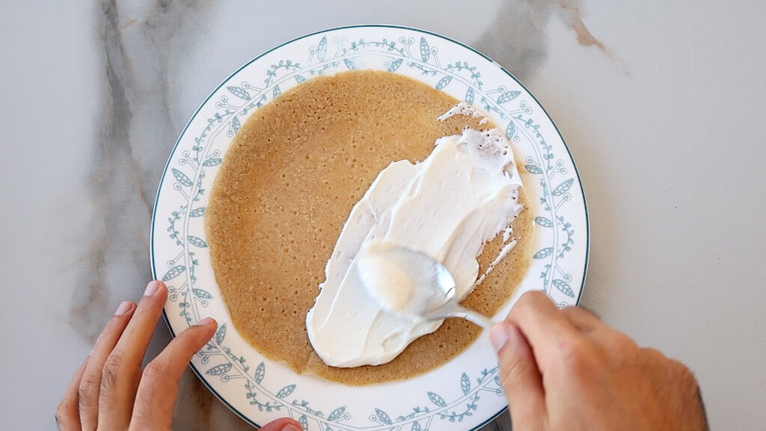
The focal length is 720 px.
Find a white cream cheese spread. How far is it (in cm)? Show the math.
Position in the image: (418, 223)
Opposite edges: (322, 359), (501, 133)
Span in the image = sqrt((501 - 322)^2 + (359 - 133)^2) = 288 px
Actual span ≈ 16.8 cm
Depth = focal length * actual span / span in the image = 720 * 16.8 / 288 = 42.0 cm
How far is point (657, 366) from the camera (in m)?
0.356
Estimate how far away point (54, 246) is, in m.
0.447
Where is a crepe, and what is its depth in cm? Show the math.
Position in the image: (313, 206)
Opposite edges: (316, 374), (345, 72)
Span in the image = sqrt((345 - 316)^2 + (374 - 72)^2) = 303 px
Actual span ≈ 18.0 cm
Depth = focal length * actual span / span in the image = 720 * 18.0 / 303 = 42.8 cm
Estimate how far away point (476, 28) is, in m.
0.462
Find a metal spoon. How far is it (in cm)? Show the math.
Position in the image: (417, 280)
Opposite edges: (357, 254), (491, 325)
Span in the image = sqrt((491 - 357)^2 + (325 - 254)^2) = 152 px
Actual span ≈ 8.5 cm
Depth = focal length * actual span / span in the image = 720 * 8.5 / 152 = 40.3 cm
